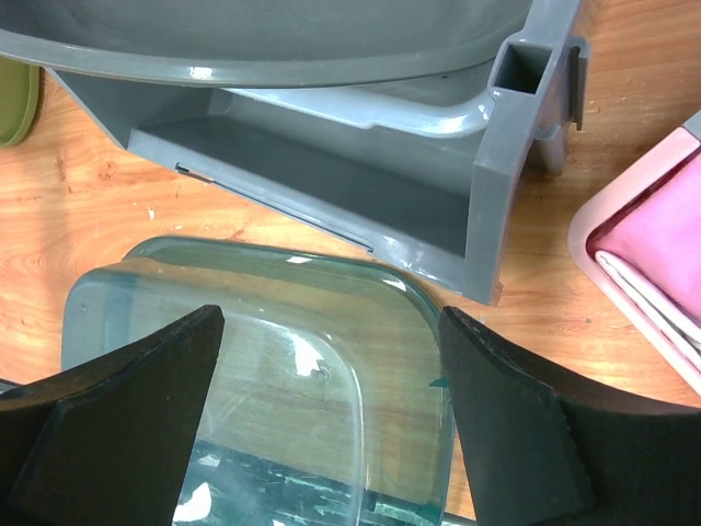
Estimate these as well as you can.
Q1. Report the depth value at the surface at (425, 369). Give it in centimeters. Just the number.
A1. 31.3

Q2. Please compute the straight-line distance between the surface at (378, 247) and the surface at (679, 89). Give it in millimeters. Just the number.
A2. 191

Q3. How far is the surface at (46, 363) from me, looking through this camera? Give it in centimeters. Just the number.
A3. 54.5

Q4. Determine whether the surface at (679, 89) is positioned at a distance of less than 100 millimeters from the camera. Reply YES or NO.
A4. NO

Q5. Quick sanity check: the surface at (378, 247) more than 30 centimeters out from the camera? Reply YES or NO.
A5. NO

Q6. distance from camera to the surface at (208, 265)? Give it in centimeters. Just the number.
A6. 39.9

